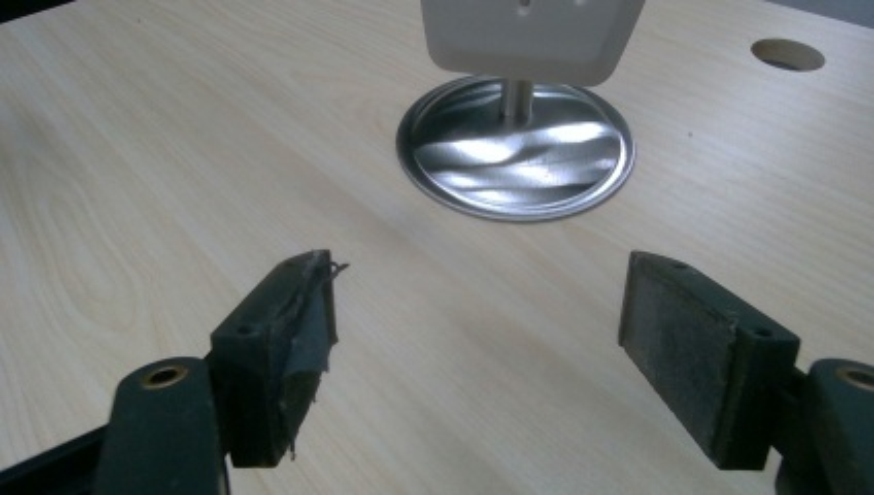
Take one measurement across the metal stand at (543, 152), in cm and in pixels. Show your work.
Real size: about 14.1 cm
Opposite edges: (397, 139), (631, 161)
Apparent size = sqrt((631 - 397)^2 + (161 - 139)^2) = 235 px
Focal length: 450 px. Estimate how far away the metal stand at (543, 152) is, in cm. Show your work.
Depth = focal length * real size / apparent size = 450 * 14.1 / 235 = 27.0 cm
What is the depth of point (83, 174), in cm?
28.0
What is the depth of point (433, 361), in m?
0.194
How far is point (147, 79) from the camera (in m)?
0.346
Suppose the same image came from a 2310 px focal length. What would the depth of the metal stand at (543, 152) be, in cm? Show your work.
Depth = focal length * real size / apparent size = 2310 * 14.1 / 235 = 138.6 cm
